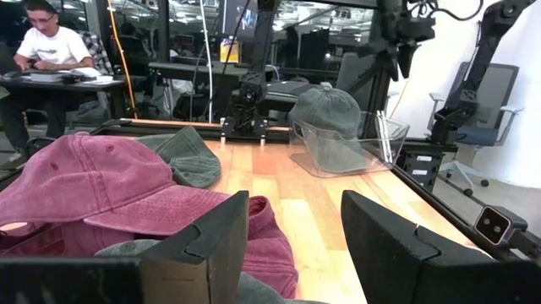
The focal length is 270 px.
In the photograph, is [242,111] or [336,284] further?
[242,111]

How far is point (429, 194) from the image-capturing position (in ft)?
1.762

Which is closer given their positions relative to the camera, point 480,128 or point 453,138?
point 453,138

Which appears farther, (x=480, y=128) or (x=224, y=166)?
(x=480, y=128)

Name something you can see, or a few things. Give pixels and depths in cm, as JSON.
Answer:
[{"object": "desk", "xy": [89, 85], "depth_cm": 176.8}]

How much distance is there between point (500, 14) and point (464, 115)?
259 mm

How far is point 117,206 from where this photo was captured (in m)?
0.283

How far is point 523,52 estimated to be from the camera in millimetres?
2470

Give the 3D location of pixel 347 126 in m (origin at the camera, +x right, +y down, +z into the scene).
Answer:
(0.166, -0.065, 0.606)

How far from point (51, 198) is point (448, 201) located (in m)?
2.783

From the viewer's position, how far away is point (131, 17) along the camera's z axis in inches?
107.42

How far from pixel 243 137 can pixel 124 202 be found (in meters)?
0.469

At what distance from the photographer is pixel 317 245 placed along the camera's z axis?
373mm

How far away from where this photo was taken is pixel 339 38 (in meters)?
3.151

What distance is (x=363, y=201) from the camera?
0.092m

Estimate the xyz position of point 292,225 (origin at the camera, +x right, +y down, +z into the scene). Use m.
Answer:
(0.029, 0.105, 0.412)

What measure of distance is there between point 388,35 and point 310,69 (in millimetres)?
2724

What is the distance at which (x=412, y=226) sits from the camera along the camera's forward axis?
7.3 centimetres
